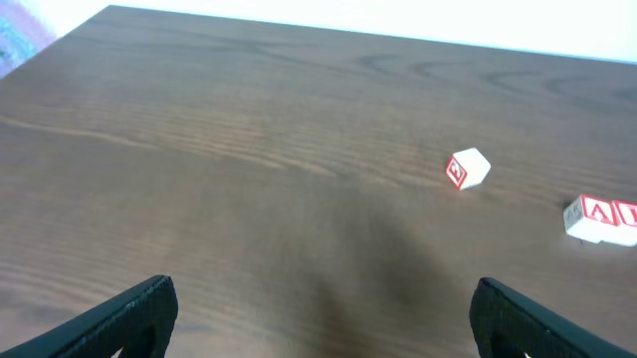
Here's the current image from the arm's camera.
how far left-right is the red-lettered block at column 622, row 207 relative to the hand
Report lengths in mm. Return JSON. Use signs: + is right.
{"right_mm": 296}
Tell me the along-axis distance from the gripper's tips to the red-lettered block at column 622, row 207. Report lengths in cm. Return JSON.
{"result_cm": 20.0}
